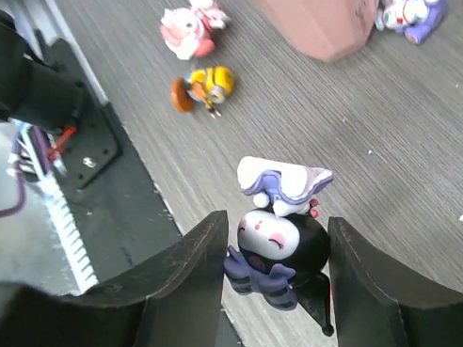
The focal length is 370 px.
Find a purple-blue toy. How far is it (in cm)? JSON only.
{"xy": [415, 2], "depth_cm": 25.4}
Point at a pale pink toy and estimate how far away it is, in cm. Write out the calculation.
Position in the image: (186, 27)
Opposite edges: (169, 48), (216, 5)
Span in pixels = √((216 - 169)² + (48 - 5)²) = 64 px
True span ≈ 5.9 cm
Distance = focal length · true span / span in pixels = 370 · 5.9 / 64 = 34.1 cm
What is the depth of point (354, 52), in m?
0.298
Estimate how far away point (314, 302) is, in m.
0.133
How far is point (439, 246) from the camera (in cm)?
25.0
